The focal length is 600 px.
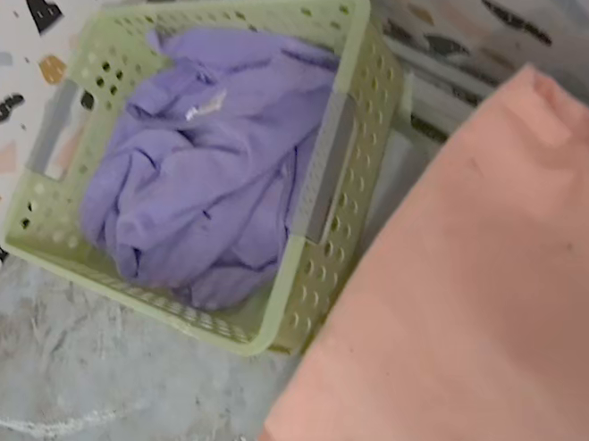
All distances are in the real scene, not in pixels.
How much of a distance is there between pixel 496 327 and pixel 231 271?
0.22m

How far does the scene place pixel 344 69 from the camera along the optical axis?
33.3 cm

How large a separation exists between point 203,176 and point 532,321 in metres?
0.26

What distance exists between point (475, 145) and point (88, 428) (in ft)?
1.22

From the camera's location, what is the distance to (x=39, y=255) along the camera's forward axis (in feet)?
1.49

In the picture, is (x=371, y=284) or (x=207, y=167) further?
(x=207, y=167)

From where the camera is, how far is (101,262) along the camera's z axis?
1.671 feet

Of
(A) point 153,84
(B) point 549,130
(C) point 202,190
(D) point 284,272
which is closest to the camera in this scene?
(B) point 549,130

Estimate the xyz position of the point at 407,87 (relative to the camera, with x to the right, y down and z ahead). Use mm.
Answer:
(77, -88, 417)

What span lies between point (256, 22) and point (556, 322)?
0.28 metres

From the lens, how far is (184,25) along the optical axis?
46.2cm

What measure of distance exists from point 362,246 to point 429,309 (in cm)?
14.2

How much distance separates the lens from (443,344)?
243 millimetres

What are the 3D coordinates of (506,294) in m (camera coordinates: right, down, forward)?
(0.079, 0.025, 0.235)

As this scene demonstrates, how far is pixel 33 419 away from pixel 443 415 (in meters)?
0.41

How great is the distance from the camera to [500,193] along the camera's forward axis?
0.25m

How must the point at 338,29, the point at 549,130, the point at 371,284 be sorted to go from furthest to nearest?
1. the point at 338,29
2. the point at 371,284
3. the point at 549,130

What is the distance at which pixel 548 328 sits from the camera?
22.6 centimetres

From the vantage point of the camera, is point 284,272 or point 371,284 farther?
point 284,272

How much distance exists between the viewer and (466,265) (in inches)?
9.73

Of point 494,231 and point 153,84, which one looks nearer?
point 494,231

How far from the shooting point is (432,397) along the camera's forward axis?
0.789 feet

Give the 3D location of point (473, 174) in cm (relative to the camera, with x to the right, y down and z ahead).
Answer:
(7.4, -1.9, 25.7)
